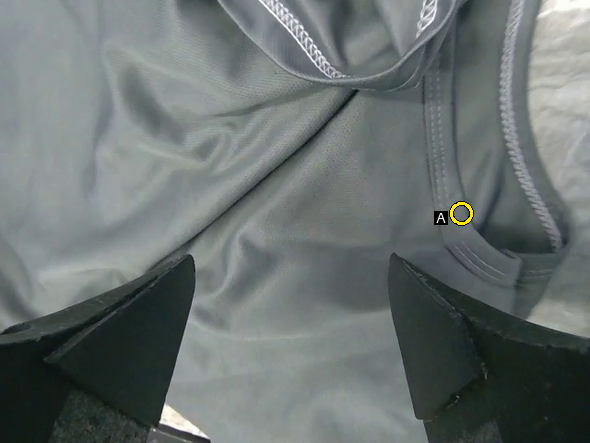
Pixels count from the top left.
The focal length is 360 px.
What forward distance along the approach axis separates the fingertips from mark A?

Approximately 0.031 m

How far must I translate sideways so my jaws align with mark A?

0.080 m to the right

